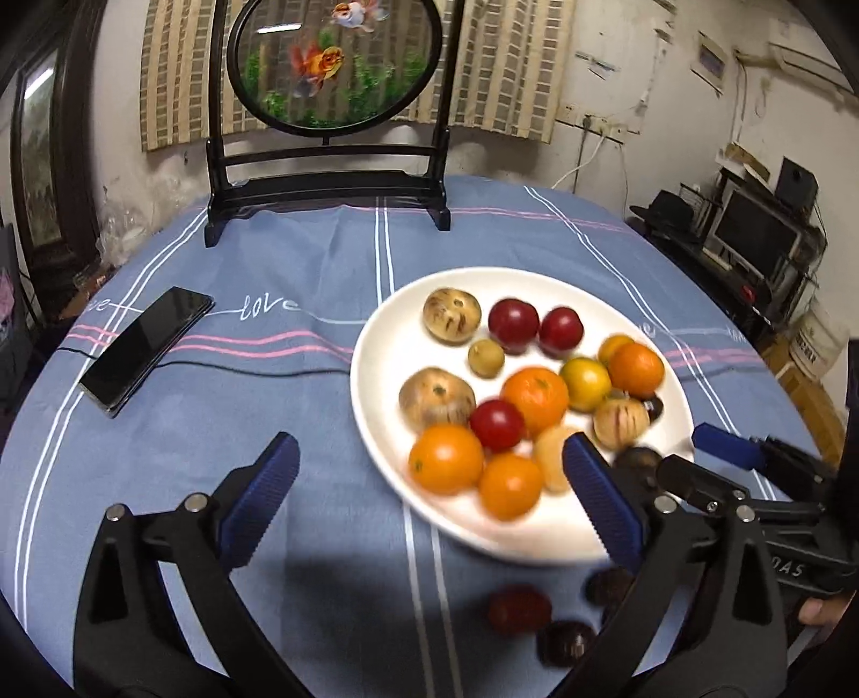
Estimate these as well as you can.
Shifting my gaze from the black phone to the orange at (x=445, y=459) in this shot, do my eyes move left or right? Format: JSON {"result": "right"}
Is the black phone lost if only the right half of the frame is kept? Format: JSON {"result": "yes"}
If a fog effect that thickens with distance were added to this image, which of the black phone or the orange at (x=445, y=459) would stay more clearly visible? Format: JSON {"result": "the orange"}
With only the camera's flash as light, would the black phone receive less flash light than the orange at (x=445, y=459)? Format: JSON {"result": "yes"}
